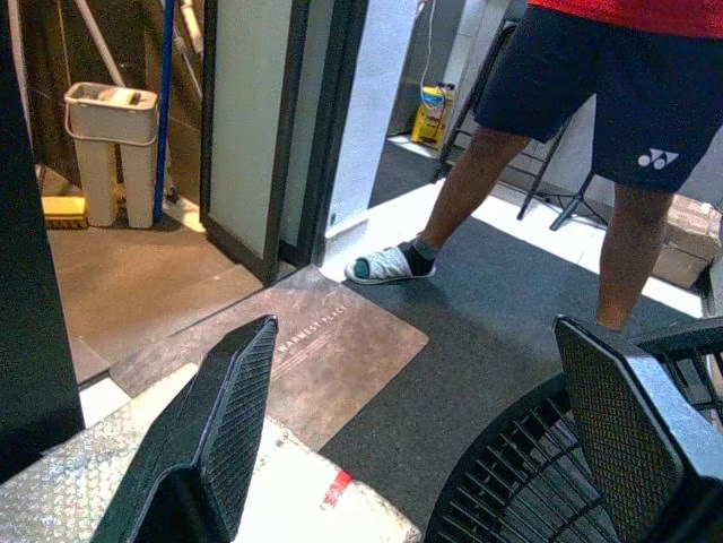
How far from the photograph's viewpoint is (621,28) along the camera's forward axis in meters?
0.774

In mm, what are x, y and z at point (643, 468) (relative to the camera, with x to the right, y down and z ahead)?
(45, 33, 73)

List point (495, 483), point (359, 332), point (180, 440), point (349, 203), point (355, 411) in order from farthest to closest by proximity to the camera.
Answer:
point (349, 203) → point (359, 332) → point (355, 411) → point (495, 483) → point (180, 440)

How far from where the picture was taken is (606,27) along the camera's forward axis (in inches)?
31.07

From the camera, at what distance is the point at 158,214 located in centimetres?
125.8

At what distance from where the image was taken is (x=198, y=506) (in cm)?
6.9

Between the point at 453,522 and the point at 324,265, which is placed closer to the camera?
the point at 453,522

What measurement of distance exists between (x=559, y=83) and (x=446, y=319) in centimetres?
57.2

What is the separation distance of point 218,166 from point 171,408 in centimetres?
111.9

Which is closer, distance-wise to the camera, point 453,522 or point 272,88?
point 453,522

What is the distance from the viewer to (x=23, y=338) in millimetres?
403

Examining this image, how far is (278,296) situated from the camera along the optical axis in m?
1.066

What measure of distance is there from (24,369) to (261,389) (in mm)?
432

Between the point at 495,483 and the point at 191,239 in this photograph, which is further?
the point at 191,239

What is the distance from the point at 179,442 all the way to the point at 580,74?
967 mm

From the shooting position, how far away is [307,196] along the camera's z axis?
1091 millimetres

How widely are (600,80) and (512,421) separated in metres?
0.829

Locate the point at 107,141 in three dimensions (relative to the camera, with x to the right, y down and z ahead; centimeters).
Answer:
(-60.7, -29.5, 108.7)

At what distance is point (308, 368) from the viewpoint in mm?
904

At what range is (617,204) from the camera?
953mm

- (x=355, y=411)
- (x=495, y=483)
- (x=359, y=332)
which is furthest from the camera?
(x=359, y=332)

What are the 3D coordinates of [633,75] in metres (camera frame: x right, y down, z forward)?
(0.467, -0.327, 0.782)

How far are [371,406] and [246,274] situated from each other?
1.565ft
